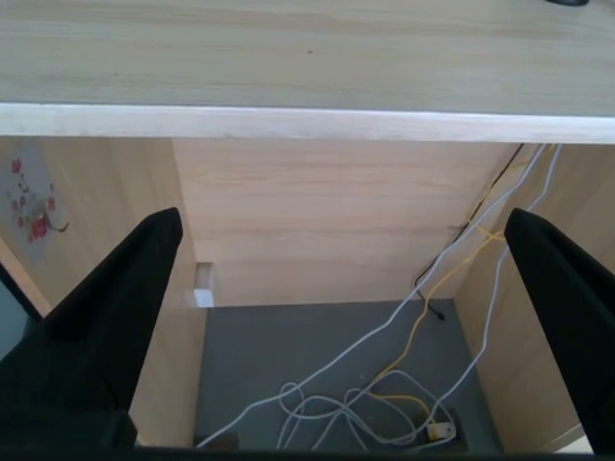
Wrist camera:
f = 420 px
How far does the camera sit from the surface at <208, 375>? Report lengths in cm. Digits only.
105.5
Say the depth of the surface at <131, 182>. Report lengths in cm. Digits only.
56.4
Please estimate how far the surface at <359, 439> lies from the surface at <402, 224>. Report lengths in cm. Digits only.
53.1
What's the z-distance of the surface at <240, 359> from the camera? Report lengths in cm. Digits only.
108.7
